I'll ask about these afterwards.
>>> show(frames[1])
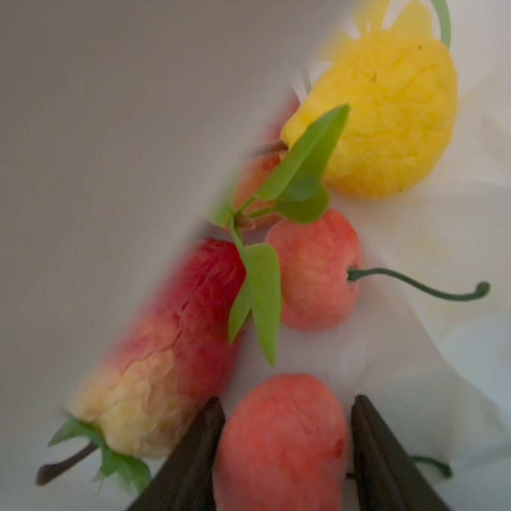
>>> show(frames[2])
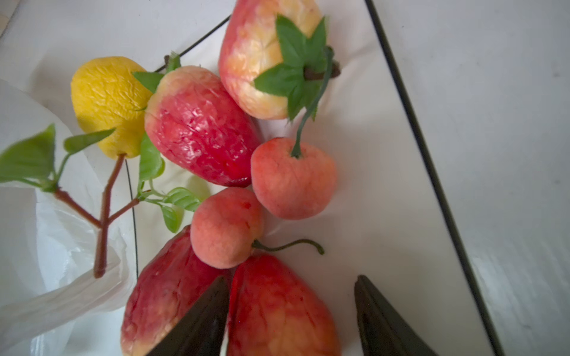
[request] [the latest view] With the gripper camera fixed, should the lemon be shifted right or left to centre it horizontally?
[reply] right
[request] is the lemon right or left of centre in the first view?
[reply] right
